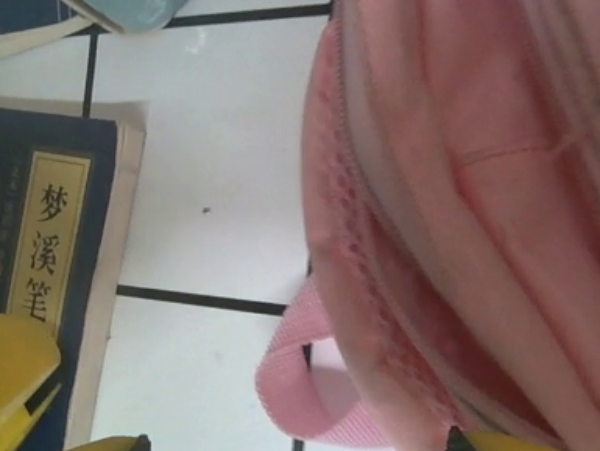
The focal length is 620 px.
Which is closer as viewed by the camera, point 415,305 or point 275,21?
point 415,305

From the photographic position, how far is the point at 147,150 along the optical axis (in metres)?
0.23

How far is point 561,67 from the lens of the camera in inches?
4.53

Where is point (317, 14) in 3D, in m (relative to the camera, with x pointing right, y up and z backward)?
(0.006, 0.070, -0.206)

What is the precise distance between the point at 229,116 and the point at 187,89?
0.068 feet

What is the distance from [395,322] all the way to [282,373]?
0.07m

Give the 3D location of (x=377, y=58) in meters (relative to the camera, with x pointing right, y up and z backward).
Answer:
(0.015, 0.033, -0.121)

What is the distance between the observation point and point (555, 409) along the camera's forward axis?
0.360 feet

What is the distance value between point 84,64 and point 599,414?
0.702ft

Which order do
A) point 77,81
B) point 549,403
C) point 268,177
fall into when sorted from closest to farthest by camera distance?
point 549,403, point 268,177, point 77,81

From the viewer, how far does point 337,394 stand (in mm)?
191

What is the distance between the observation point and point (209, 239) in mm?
215

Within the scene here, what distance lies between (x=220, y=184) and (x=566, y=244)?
126 mm

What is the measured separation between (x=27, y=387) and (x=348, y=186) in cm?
10.0

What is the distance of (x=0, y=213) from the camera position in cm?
24.0

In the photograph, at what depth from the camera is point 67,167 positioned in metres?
0.23

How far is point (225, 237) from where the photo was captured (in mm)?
212

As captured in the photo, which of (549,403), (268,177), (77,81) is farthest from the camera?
(77,81)

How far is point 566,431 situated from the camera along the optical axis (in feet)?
0.36

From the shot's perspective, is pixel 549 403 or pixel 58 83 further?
pixel 58 83

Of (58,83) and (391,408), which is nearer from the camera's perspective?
(391,408)

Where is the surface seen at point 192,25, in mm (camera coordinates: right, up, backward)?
(-39, 73, -224)

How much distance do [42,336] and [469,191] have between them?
12.5 cm
